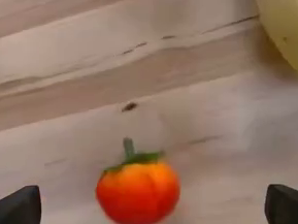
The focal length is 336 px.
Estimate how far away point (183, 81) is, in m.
0.149
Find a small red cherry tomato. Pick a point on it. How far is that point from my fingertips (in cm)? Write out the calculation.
Where the fingertips would meet: at (160, 200), depth: about 10.9 cm
Small red cherry tomato: at (139, 190), depth: about 13.0 cm
Ahead = object depth - fingertip depth = 13.0 - 10.9 = 2.1 cm
Right of the fingertips: about -0.6 cm
Down from the fingertips: about 0.0 cm
Distance = sqrt(ahead^2 + right^2 + down^2) = sqrt(2.1^2 + (-0.6)^2 + 0.0^2) = 2.2 cm
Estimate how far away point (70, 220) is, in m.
0.162
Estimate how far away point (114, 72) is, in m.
0.154
